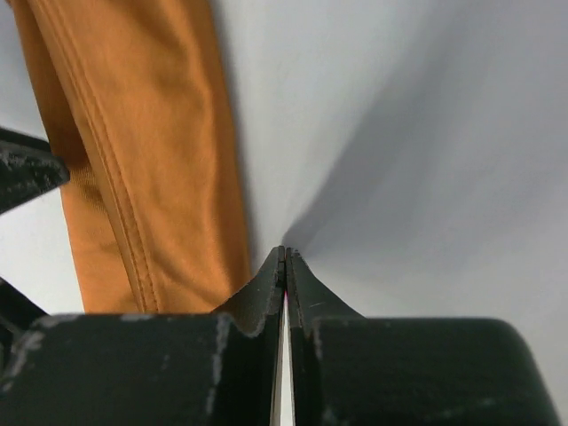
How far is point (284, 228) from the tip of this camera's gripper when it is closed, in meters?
0.015

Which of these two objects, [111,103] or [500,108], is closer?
[500,108]

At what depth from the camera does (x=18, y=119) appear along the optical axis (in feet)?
0.667

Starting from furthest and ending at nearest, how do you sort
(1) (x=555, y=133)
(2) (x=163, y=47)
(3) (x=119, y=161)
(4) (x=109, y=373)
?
(3) (x=119, y=161) > (2) (x=163, y=47) > (1) (x=555, y=133) > (4) (x=109, y=373)

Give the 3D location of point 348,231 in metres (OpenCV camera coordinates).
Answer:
(0.027, 0.009, 0.150)

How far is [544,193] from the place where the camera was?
11.7 cm

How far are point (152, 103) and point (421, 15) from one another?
0.110 metres

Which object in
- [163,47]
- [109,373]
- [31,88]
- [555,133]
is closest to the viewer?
[109,373]

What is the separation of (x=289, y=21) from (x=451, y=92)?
0.063 m

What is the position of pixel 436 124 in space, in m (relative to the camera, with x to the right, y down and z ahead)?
(0.053, -0.030, 0.122)

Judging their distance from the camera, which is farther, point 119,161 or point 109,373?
point 119,161

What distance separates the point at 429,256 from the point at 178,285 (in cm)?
11.8

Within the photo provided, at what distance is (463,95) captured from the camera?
0.116 metres

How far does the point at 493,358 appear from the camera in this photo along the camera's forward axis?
3.1cm

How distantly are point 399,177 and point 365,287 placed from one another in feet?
0.175

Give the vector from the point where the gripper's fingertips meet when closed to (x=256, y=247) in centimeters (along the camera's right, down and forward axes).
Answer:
(-1.3, 0.2, 2.2)

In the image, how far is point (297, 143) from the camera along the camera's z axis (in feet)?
0.475

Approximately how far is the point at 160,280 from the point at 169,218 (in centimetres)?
3.5

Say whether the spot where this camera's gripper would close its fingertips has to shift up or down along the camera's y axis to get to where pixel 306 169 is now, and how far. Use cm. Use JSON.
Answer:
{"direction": "up", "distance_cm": 3.4}

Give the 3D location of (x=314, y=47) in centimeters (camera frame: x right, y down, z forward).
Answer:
(1.1, -6.0, 12.8)

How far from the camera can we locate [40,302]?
0.263 metres

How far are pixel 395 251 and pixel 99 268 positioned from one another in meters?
0.159

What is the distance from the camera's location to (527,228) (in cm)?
12.3

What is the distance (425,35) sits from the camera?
114 mm

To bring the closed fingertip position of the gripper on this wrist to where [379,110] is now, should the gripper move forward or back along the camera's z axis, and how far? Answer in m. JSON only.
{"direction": "back", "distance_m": 0.022}

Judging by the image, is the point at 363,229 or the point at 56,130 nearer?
the point at 363,229

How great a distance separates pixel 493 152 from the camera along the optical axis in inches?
4.68
